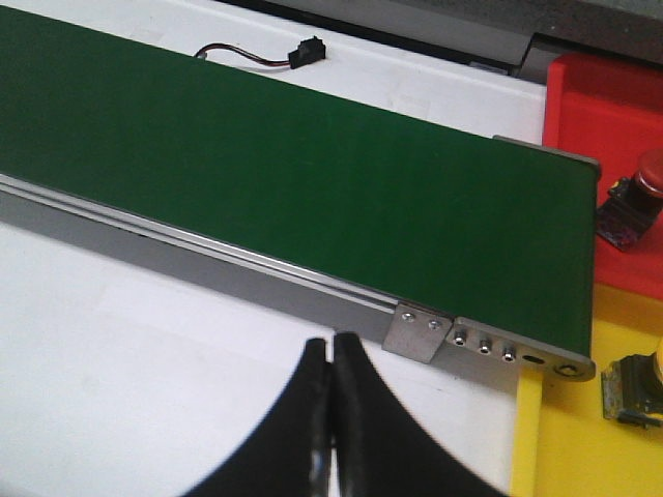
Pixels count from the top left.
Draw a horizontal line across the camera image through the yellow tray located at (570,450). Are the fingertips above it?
yes

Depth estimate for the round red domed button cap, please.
356 millimetres

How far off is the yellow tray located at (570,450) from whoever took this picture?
320 millimetres

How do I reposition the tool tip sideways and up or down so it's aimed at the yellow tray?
146 millimetres right, then 166 millimetres down

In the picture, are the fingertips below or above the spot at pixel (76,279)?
below

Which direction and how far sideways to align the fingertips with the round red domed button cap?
218 millimetres right

